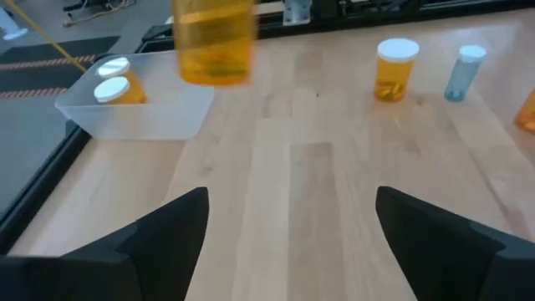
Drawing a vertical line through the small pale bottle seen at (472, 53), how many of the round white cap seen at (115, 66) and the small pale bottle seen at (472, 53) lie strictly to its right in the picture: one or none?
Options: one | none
none
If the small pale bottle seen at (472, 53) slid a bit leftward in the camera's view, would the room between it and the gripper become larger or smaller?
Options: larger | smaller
smaller
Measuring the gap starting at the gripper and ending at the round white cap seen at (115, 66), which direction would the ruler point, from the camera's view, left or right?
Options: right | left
left
